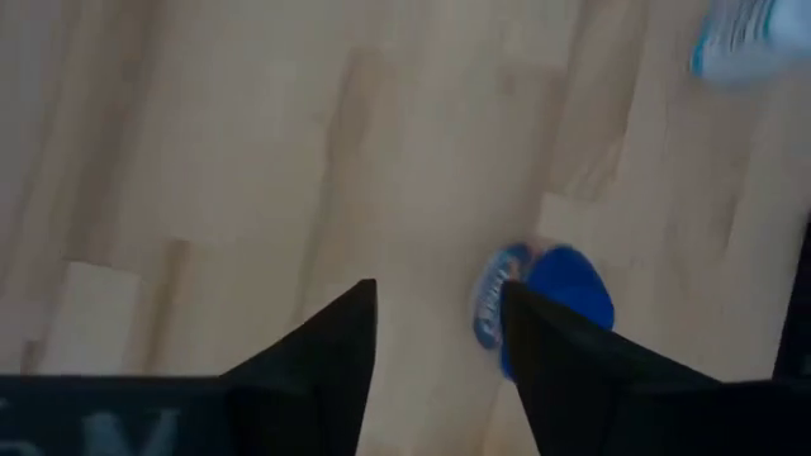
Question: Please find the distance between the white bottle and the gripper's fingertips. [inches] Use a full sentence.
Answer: Distance from the claw tips to the white bottle is estimated at 10.1 in.

